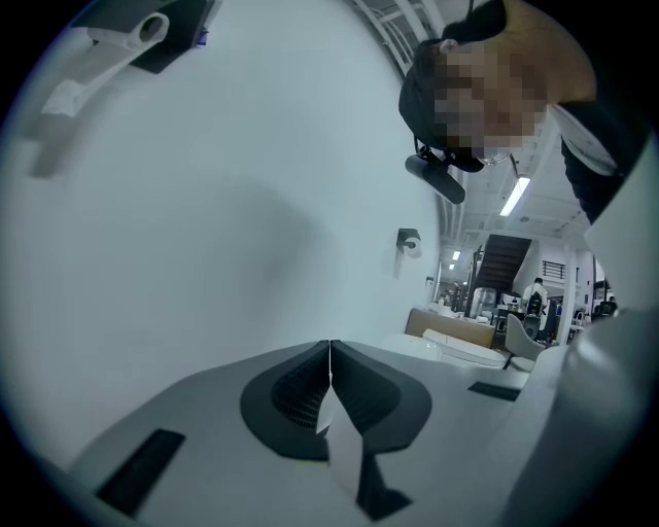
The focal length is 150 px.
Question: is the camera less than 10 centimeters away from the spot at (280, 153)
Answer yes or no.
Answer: no

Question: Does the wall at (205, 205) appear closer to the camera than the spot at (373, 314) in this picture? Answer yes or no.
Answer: yes

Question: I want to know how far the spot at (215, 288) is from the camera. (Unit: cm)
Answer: 20.3 centimeters

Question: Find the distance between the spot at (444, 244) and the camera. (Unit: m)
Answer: 4.146 meters

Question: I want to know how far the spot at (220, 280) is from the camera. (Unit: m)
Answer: 0.208 meters

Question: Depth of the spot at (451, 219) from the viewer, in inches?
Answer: 107.8 inches

